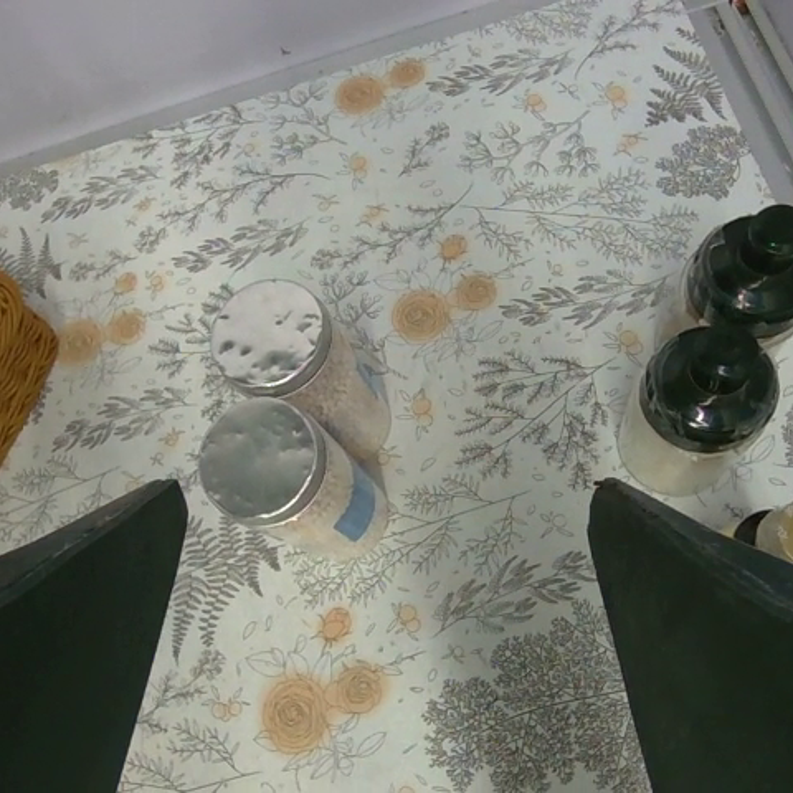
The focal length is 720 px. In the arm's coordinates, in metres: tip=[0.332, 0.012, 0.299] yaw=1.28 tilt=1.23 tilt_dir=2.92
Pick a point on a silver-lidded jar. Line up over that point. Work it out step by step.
Silver-lidded jar: pixel (284, 483)
Spot straight below the gripper: (488, 604)
Offset right in the picture: about -0.075 m
Offset up in the picture: about 0.041 m
Picture right, in the arm's axes = (cos(yaw), sin(yaw)) = (cos(1.28), sin(1.28)) = (0.287, 0.958)
Picture up, in the arm's axes = (-sin(yaw), cos(yaw)) = (-0.958, 0.287)
Move = offset right * picture right + offset up * picture up = -0.075 * (0.287, 0.958) + 0.041 * (-0.958, 0.287) = (-0.061, -0.060) m
Goal = tip + move = (0.332, 0.012) + (-0.061, -0.060) = (0.271, -0.048) m
Length of the move = sqrt((-0.061)^2 + (-0.060)^2) = 0.086 m
Lined up before moving (within 0.02 m)? 0.086 >= 0.02, so no
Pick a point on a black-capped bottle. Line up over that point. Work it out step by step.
Black-capped bottle: pixel (752, 280)
Spot straight below the gripper: (488, 604)
Offset right in the picture: about 0.140 m
Offset up in the picture: about 0.136 m
Picture right, in the arm's axes = (cos(yaw), sin(yaw)) = (cos(1.28), sin(1.28)) = (0.287, 0.958)
Picture up, in the arm's axes = (-sin(yaw), cos(yaw)) = (-0.958, 0.287)
Move = offset right * picture right + offset up * picture up = 0.140 * (0.287, 0.958) + 0.136 * (-0.958, 0.287) = (-0.090, 0.173) m
Goal = tip + move = (0.332, 0.012) + (-0.090, 0.173) = (0.242, 0.185) m
Length of the move = sqrt((-0.090)^2 + 0.173^2) = 0.195 m
Lined up before moving (within 0.02 m)? 0.195 >= 0.02, so no
